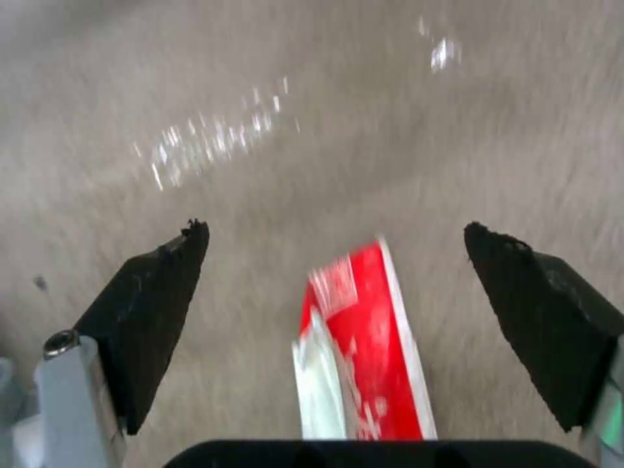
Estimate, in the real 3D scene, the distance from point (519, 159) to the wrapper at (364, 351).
6.8 in.

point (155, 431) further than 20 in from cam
No.

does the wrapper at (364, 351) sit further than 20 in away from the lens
No.

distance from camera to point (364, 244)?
10.3 in.

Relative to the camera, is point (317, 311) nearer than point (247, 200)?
Yes.

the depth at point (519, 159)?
10.1 in.

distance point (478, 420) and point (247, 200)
8.8 in.

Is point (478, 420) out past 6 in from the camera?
Yes.

